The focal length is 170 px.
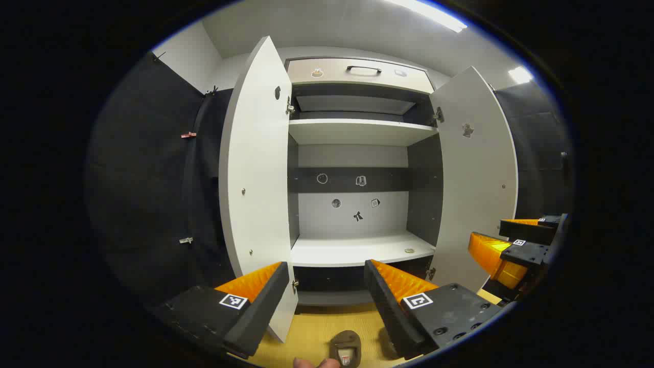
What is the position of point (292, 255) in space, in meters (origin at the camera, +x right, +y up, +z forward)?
(-0.109, -0.247, 0.464)

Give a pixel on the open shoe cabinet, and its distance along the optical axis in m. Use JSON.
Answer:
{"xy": [358, 250], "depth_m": 0.501}

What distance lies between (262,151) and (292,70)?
43.6 cm

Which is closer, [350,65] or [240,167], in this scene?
[240,167]

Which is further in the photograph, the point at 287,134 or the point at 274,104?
the point at 287,134

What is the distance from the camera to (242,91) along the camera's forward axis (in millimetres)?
166

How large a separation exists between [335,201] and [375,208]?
182 mm

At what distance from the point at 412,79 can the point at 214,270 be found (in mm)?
1530

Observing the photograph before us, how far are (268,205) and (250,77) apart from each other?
25.6 centimetres

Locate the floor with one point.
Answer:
[317, 327]

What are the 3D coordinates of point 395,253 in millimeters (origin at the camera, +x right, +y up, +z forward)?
(218, -243, 443)

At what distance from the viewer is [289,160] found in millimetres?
522

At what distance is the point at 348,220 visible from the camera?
2.270ft

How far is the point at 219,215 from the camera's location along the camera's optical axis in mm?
834

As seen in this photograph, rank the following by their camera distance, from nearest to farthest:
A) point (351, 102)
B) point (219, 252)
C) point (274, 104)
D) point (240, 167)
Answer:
point (240, 167), point (274, 104), point (351, 102), point (219, 252)

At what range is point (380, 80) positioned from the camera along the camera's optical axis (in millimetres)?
428

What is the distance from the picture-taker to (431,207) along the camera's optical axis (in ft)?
1.601

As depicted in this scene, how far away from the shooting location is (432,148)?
475 millimetres

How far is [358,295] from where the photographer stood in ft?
1.478
